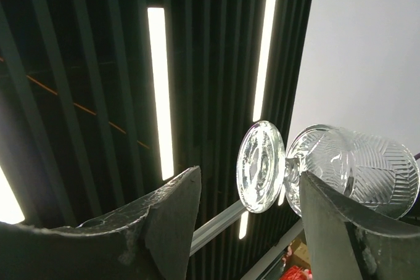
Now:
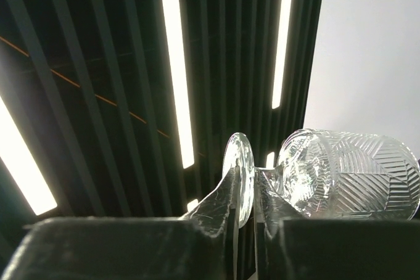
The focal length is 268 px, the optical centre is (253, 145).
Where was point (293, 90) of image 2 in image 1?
[273, 104]
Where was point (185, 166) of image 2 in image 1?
[164, 178]
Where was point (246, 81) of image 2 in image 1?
[228, 93]
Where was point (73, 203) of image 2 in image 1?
[42, 216]
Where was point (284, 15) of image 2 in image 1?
[266, 31]
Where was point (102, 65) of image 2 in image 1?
[82, 73]
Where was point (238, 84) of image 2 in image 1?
[220, 97]
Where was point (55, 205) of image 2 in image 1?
[23, 218]
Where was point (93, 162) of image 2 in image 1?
[67, 173]
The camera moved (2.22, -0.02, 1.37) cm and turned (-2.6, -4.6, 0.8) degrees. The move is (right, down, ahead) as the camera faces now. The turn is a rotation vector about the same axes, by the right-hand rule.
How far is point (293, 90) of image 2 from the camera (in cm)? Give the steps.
Same point in image 1: (273, 104)
Lens distortion: small
Corrected for the turn = (273, 104) rotated by (2.6, 4.6, -0.8) degrees = (294, 91)
Shift in x = 294 - 293 = 1 px, too small to triangulate
Depth by eye ~ 299.3 cm
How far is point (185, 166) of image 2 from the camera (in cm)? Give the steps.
Same point in image 1: (164, 178)
Lens distortion: small
Corrected for the turn = (164, 178) rotated by (2.6, 4.6, -0.8) degrees = (188, 166)
Shift in x = 188 - 185 = 3 px, too small to triangulate
Depth by eye ~ 213.8 cm
